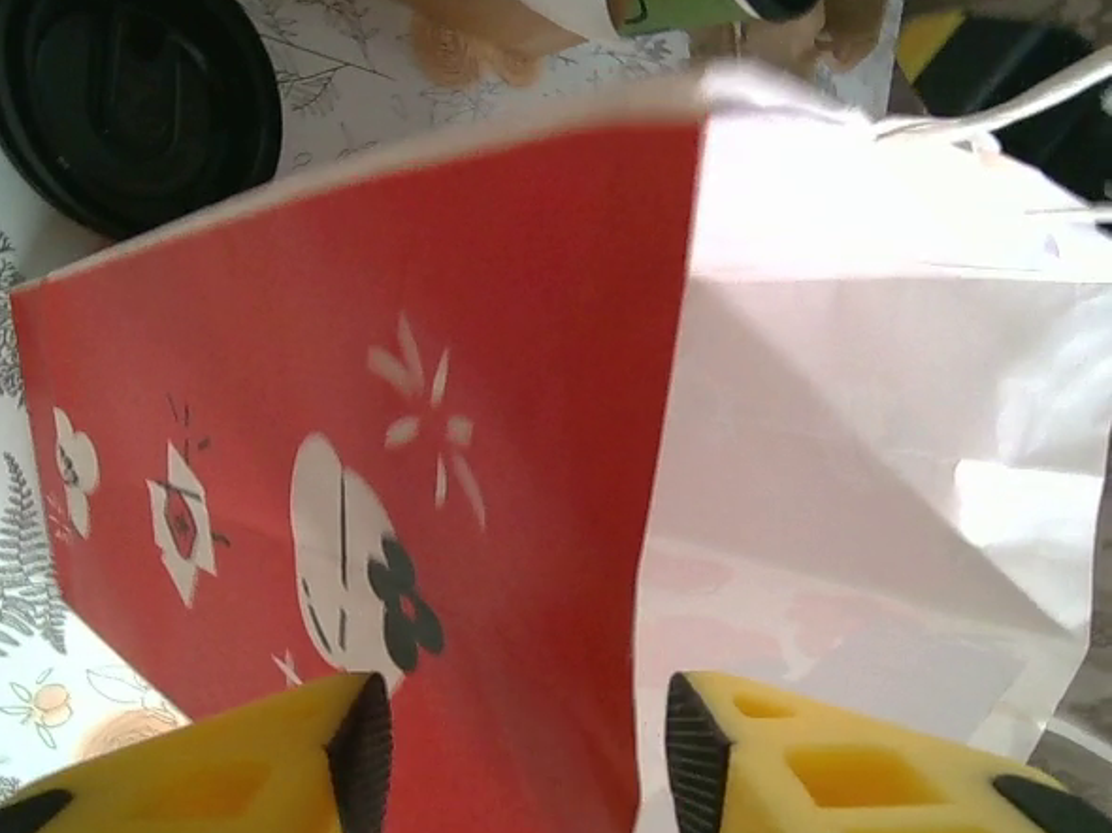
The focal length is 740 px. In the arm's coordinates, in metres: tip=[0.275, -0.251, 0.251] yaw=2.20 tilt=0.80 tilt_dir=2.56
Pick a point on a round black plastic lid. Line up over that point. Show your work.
Round black plastic lid: pixel (129, 95)
Going straight down, the gripper lands at: (529, 705)
Offset right in the picture: about 0.025 m, after correcting for the viewing angle (in raw pixels, the point is left of the landing spot)
Offset up in the picture: about 0.118 m
Picture right, in the arm's axes = (cos(yaw), sin(yaw)) = (cos(2.20), sin(2.20)) = (-0.589, 0.808)
Picture up, in the arm's axes = (-sin(yaw), cos(yaw)) = (-0.808, -0.589)
Move = offset right * picture right + offset up * picture up = 0.025 * (-0.589, 0.808) + 0.118 * (-0.808, -0.589) = (-0.110, -0.049) m
New position = tip + move = (0.275, -0.251) + (-0.110, -0.049) = (0.165, -0.300) m
Distance to move = sqrt((-0.110)^2 + (-0.049)^2) = 0.120 m
Lined up to begin with (within 0.02 m)? 0.120 >= 0.02, so no
